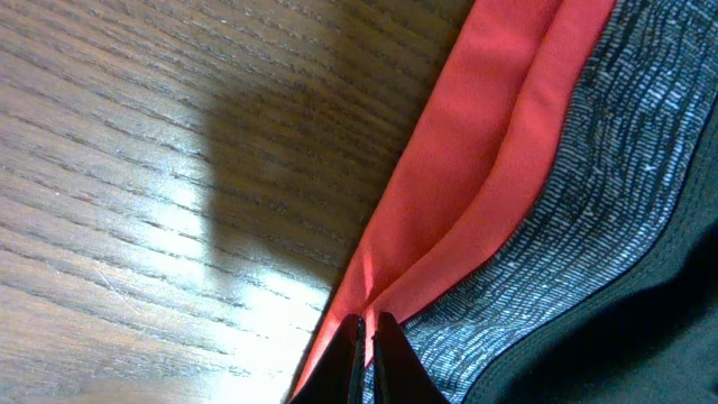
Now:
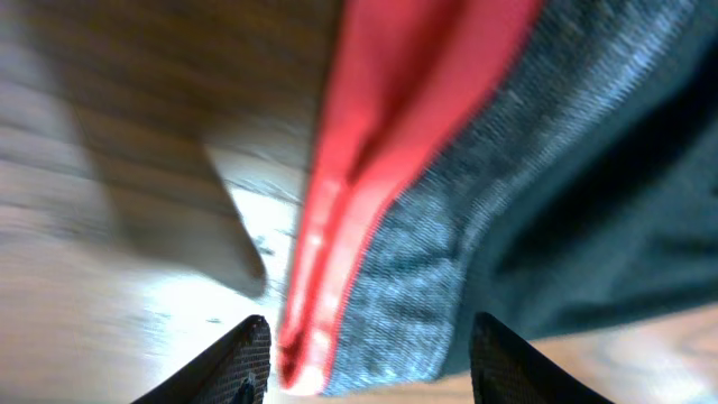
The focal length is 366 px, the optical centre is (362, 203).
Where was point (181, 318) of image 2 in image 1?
out of view
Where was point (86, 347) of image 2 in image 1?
out of view
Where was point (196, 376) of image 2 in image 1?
on the gripper
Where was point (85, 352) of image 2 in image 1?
out of view
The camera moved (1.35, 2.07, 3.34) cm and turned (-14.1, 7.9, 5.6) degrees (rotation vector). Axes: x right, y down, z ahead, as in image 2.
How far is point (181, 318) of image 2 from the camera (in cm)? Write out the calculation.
Match in image 1: out of view, so can't triangulate
Depth ≈ 10.0 cm
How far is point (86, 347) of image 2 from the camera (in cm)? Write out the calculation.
Match in image 1: out of view, so can't triangulate
Depth ≈ 9.6 cm
